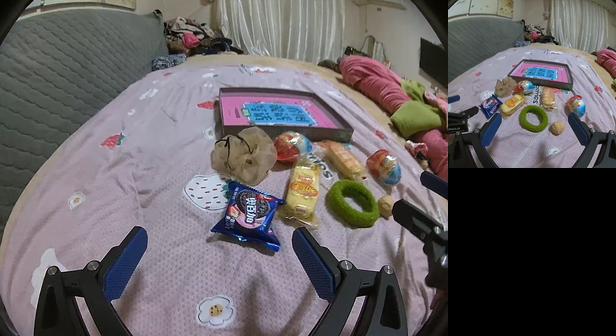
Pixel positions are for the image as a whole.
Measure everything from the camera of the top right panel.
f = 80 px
I need to know which is nearer the camera, the shallow box seen at <543, 82> or the walnut seen at <557, 128>. the walnut
I need to know which is nearer the camera, the beige scrunchie seen at <504, 86> or the yellow cake packet seen at <511, 103>. the yellow cake packet
I need to know which is nearer the camera, the lilac strawberry-print quilt seen at <523, 148> or the blue Oreo packet seen at <490, 104>. the lilac strawberry-print quilt
I need to know which is nearer the camera, the surface at <599, 81> or the biscuit packet seen at <548, 98>. the biscuit packet seen at <548, 98>
I need to know which is nearer the camera, the surface at <484, 128> or the surface at <584, 41>. the surface at <484, 128>
I need to know which is nearer the camera, the surface at <537, 157> or the surface at <562, 62>. the surface at <537, 157>
Compare the depth of the surface at <590, 88> and the surface at <529, 121>. Which is farther? the surface at <590, 88>
How far would I have to move to get from the beige scrunchie seen at <504, 86> to the lilac strawberry-print quilt seen at <523, 148> in a straight line? 0.218 meters
